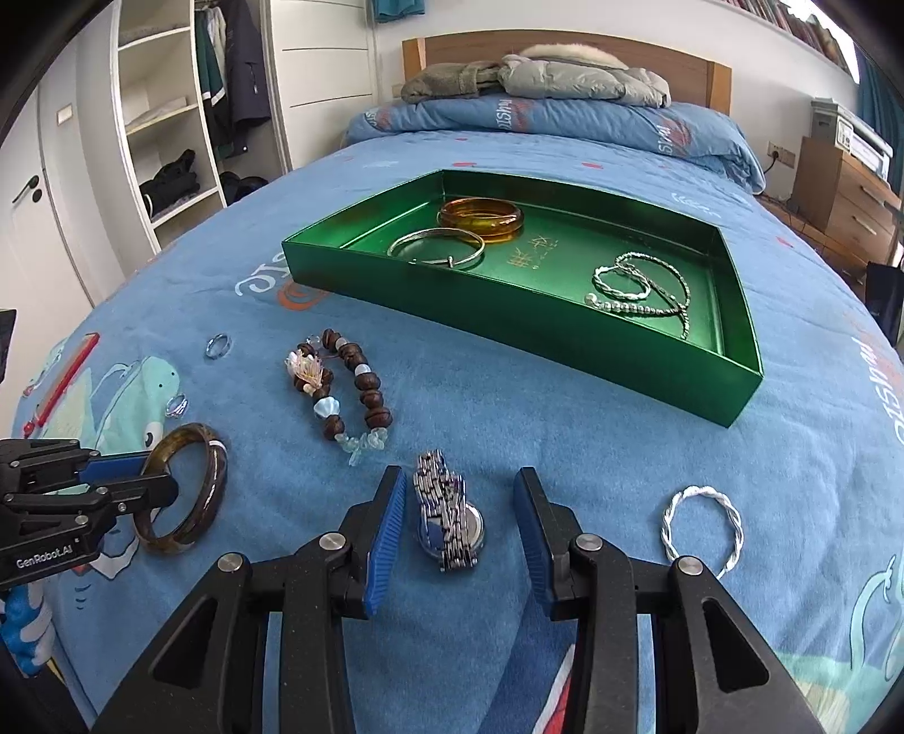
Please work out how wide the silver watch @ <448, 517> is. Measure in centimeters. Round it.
2 cm.

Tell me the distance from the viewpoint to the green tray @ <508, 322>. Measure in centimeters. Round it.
16 cm.

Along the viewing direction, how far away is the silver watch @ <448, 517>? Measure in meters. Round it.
0.11 m.

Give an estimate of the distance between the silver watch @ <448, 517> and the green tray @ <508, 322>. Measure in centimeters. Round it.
10 cm.

